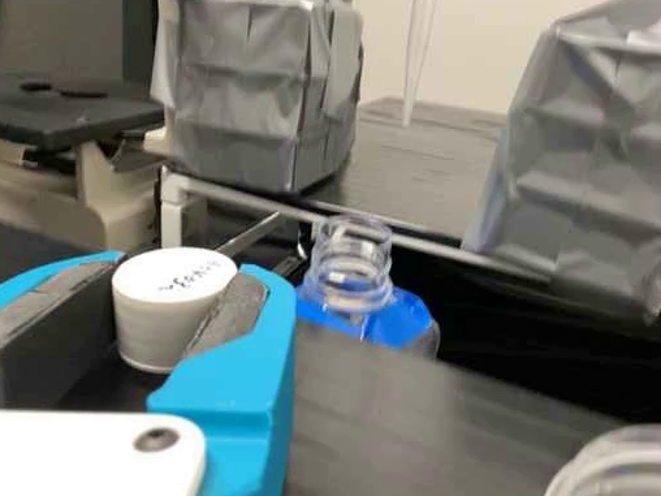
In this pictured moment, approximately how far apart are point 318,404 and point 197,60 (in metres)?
0.244

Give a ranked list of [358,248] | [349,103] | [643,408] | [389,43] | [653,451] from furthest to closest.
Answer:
1. [389,43]
2. [643,408]
3. [349,103]
4. [358,248]
5. [653,451]

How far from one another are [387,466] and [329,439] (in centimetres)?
1.9

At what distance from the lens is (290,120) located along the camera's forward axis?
0.335m

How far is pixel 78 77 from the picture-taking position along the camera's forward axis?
529 mm

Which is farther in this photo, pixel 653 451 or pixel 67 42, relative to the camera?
pixel 67 42

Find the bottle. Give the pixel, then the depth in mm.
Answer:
[353,270], 245 mm

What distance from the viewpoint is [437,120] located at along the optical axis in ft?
2.230

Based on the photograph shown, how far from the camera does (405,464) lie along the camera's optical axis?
0.164 m

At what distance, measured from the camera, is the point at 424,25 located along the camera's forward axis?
10.60 inches

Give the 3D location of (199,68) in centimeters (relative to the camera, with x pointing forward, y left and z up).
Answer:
(34.8, 8.0, 11.0)

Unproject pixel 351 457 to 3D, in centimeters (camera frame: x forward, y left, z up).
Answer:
(16.6, -0.6, -6.0)

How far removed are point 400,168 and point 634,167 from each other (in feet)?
0.721

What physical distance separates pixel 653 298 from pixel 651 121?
83 mm

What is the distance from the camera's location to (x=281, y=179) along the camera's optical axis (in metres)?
0.350

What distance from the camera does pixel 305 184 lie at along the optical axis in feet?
1.197

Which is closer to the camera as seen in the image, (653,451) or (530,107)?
(653,451)

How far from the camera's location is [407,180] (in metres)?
0.424

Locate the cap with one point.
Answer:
[173,276]
